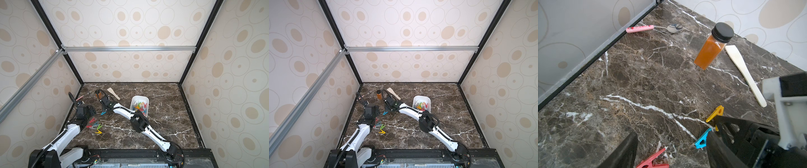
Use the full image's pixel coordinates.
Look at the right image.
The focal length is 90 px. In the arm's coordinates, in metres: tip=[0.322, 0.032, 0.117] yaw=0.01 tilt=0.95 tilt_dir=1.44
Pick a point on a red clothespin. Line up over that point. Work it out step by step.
Red clothespin: pixel (653, 161)
Going straight down, the gripper lands at: (660, 135)
Offset right in the picture ≈ -0.012 m
Offset up in the picture ≈ -0.039 m
Picture right, in the arm's axes = (cos(yaw), sin(yaw)) = (cos(0.01), sin(0.01)) = (1.000, 0.010)
Picture up, in the arm's axes = (-sin(yaw), cos(yaw)) = (-0.010, 1.000)
Move = offset right · picture right + offset up · picture up = -0.012 · (1.000, 0.010) + (-0.039) · (-0.010, 1.000) = (-0.012, -0.039) m
Goal = tip + move = (0.322, 0.032) + (-0.012, -0.039) = (0.310, -0.007) m
Length of the move = √((-0.012)² + (-0.039)²) = 0.041 m
Lined up before the move (within 0.02 m)? 0.041 ≥ 0.02, so no
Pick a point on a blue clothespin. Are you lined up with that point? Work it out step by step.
Blue clothespin: pixel (703, 140)
Going straight down, the gripper lands at: (660, 135)
Offset right in the picture ≈ 0.089 m
Offset up in the picture ≈ -0.009 m
Picture right, in the arm's axes = (cos(yaw), sin(yaw)) = (cos(0.01), sin(0.01)) = (1.000, 0.010)
Picture up, in the arm's axes = (-sin(yaw), cos(yaw)) = (-0.010, 1.000)
Move = offset right · picture right + offset up · picture up = 0.089 · (1.000, 0.010) + (-0.009) · (-0.010, 1.000) = (0.089, -0.008) m
Goal = tip + move = (0.322, 0.032) + (0.089, -0.008) = (0.411, 0.024) m
Length of the move = √(0.089² + (-0.008)²) = 0.089 m
Lined up (within 0.02 m)? 0.089 ≥ 0.02, so no
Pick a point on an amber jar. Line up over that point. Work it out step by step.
Amber jar: pixel (711, 50)
Going straight down, the gripper lands at: (660, 135)
Offset right in the picture ≈ 0.102 m
Offset up in the picture ≈ 0.163 m
Picture right, in the arm's axes = (cos(yaw), sin(yaw)) = (cos(0.01), sin(0.01)) = (1.000, 0.010)
Picture up, in the arm's axes = (-sin(yaw), cos(yaw)) = (-0.010, 1.000)
Move = offset right · picture right + offset up · picture up = 0.102 · (1.000, 0.010) + 0.163 · (-0.010, 1.000) = (0.100, 0.164) m
Goal = tip + move = (0.322, 0.032) + (0.100, 0.164) = (0.422, 0.196) m
Length of the move = √(0.100² + 0.164²) = 0.192 m
Lined up before the move (within 0.02 m)? 0.192 ≥ 0.02, so no
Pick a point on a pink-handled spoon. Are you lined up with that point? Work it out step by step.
Pink-handled spoon: pixel (653, 27)
Going straight down, the gripper lands at: (660, 135)
Offset right in the picture ≈ -0.038 m
Offset up in the picture ≈ 0.276 m
Picture right, in the arm's axes = (cos(yaw), sin(yaw)) = (cos(0.01), sin(0.01)) = (1.000, 0.010)
Picture up, in the arm's axes = (-sin(yaw), cos(yaw)) = (-0.010, 1.000)
Move = offset right · picture right + offset up · picture up = -0.038 · (1.000, 0.010) + 0.276 · (-0.010, 1.000) = (-0.041, 0.276) m
Goal = tip + move = (0.322, 0.032) + (-0.041, 0.276) = (0.281, 0.308) m
Length of the move = √((-0.041)² + 0.276²) = 0.279 m
Lined up (within 0.02 m)? 0.279 ≥ 0.02, so no
